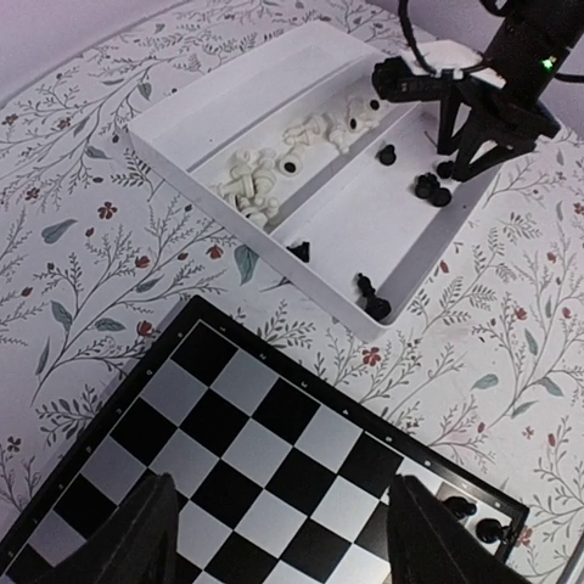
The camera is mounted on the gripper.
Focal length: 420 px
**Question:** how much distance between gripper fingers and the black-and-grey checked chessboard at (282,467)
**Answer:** Close to 5.9 inches.

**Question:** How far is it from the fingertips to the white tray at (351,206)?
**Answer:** Approximately 10.8 inches.

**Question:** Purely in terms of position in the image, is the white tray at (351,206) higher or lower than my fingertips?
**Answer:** The white tray at (351,206) is higher in the image.

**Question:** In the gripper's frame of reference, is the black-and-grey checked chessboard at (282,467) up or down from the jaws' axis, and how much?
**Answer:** Move 4.4 inches down.

